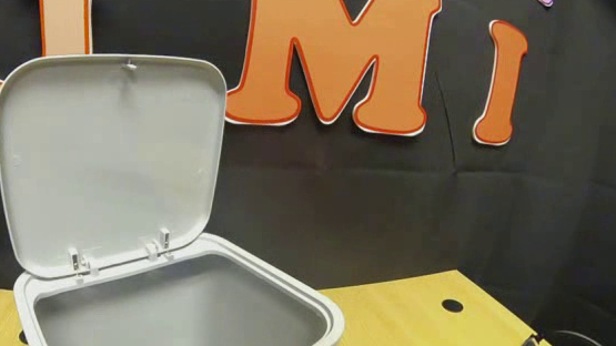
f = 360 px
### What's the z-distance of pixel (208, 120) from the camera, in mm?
333 mm.

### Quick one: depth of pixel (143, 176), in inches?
11.7 in.

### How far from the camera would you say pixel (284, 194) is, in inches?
23.6 in.

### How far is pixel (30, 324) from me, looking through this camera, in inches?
6.9 in.

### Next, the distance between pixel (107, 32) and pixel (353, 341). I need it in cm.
71.9 cm.

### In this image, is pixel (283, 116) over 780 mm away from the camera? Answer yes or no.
No.

